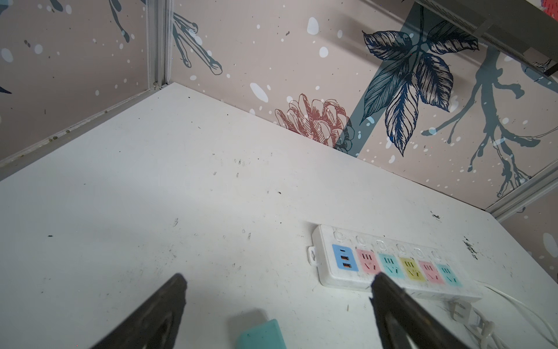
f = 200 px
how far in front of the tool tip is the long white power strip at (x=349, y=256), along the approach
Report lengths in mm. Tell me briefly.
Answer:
139 mm from the fingertips.
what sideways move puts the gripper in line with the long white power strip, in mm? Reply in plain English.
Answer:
For the long white power strip: 107 mm to the right.
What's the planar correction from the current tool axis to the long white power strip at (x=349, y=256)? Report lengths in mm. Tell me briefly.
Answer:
Move 107 mm to the right and 144 mm down.
